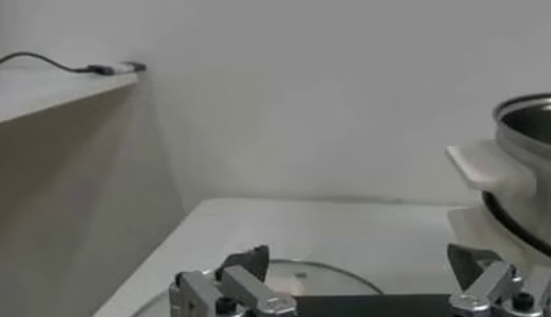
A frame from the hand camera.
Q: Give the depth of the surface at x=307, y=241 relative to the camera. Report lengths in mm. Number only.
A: 616
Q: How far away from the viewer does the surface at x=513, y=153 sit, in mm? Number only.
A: 295
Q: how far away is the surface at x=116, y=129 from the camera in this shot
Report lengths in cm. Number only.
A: 78.8
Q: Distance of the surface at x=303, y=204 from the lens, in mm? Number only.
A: 726
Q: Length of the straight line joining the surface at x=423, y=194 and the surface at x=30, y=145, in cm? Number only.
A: 67.6
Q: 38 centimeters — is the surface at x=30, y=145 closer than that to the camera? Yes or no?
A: No.
